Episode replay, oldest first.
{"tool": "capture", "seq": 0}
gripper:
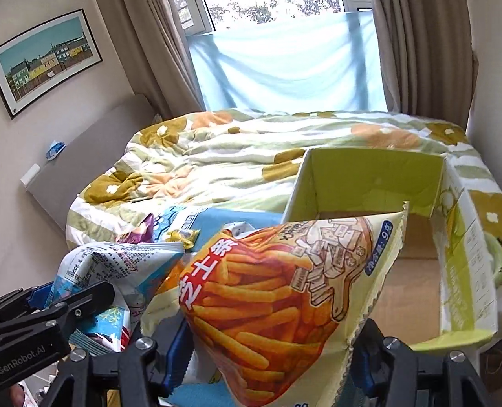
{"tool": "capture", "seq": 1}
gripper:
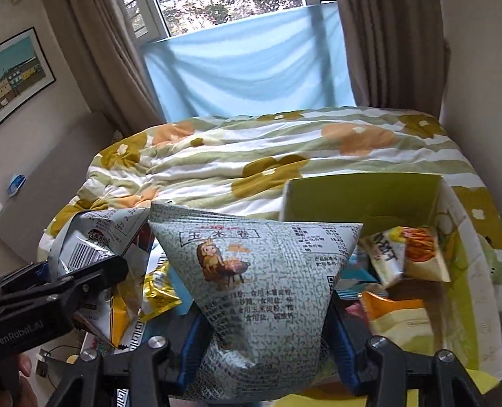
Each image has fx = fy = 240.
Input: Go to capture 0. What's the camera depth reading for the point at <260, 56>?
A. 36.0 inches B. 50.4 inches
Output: B.
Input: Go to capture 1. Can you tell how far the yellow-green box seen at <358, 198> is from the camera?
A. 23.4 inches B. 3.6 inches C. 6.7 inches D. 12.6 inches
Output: D.
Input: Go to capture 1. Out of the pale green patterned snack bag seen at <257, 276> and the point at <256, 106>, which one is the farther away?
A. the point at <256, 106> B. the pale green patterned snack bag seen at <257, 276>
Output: A.
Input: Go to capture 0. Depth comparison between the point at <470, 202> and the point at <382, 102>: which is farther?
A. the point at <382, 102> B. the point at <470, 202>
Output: A.
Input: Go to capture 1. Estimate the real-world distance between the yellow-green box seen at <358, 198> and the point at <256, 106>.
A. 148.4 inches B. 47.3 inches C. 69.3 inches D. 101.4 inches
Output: B.
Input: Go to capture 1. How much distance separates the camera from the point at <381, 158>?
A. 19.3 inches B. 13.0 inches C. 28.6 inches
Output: C.
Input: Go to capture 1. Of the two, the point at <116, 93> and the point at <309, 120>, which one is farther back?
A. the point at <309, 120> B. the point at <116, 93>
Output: B.
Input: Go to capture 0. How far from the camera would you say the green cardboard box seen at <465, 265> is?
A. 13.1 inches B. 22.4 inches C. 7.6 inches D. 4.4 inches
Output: C.
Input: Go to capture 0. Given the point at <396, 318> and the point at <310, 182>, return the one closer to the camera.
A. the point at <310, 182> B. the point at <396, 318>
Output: B.
